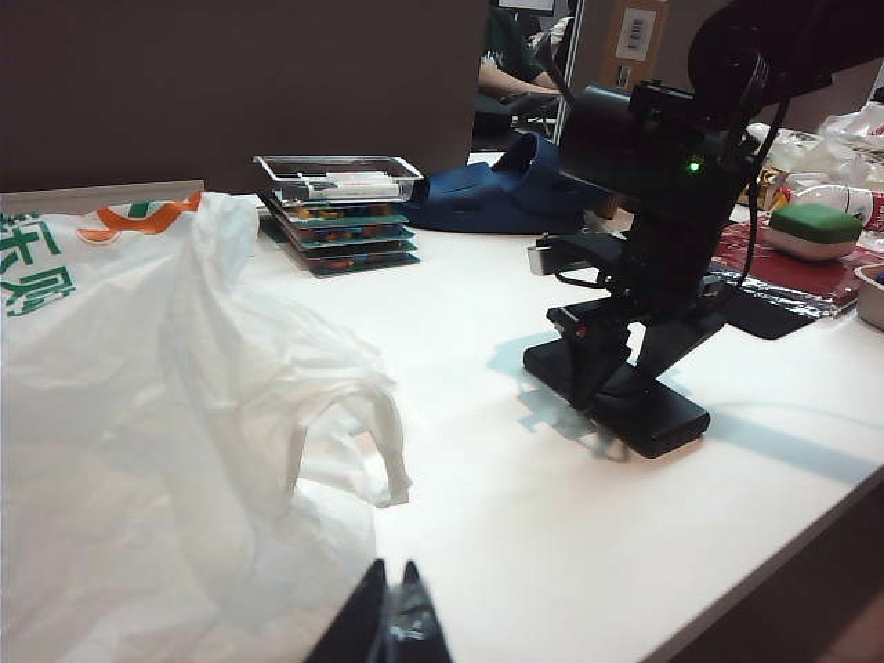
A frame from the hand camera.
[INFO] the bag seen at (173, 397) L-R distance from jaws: Left by 10.3 centimetres.
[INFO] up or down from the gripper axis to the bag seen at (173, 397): Down.
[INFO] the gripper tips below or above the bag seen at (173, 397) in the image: Below.
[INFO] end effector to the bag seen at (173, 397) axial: 14.0 centimetres.
